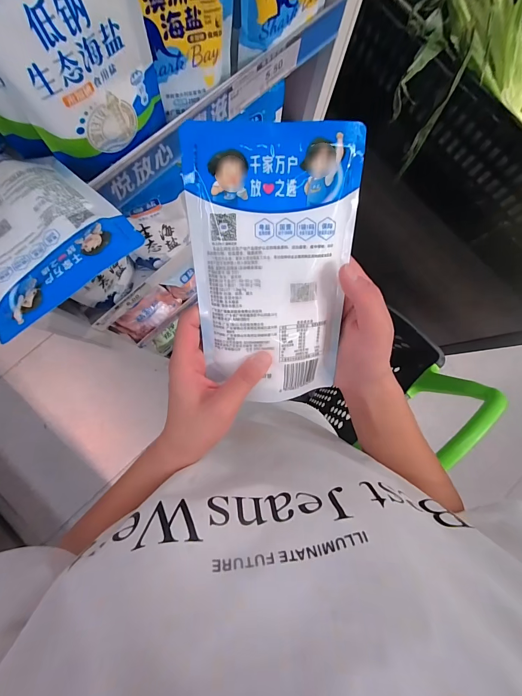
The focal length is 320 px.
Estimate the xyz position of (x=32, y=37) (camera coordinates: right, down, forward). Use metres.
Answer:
(-0.142, -0.193, 0.201)

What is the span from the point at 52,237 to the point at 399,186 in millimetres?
686

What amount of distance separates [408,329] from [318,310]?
26.33 inches

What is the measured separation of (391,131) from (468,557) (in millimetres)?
709

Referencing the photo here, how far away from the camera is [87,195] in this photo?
259 mm

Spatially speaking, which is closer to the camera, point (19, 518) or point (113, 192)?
point (113, 192)

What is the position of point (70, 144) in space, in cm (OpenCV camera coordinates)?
(-16.1, -17.2, 27.5)

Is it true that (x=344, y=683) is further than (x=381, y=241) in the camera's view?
No

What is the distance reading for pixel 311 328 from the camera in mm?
250

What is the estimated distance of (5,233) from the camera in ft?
0.83

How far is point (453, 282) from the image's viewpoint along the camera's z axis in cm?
75.9

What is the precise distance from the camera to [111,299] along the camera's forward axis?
506mm

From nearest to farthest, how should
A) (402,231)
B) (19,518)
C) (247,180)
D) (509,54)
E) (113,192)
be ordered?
(247,180), (113,192), (509,54), (402,231), (19,518)

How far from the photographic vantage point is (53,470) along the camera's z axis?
1167 millimetres

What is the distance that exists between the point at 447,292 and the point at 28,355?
1490 millimetres

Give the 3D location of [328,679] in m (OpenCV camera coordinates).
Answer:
(0.029, 0.144, 0.141)

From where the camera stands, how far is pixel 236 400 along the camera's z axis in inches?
9.65

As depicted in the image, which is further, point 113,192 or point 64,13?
point 113,192

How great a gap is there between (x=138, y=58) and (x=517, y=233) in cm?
65.9

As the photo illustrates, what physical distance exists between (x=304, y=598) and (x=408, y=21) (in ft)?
2.38

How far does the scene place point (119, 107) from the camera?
0.27 metres

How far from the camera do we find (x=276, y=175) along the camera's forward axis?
0.20 metres

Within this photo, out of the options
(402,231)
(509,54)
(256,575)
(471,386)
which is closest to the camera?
(256,575)
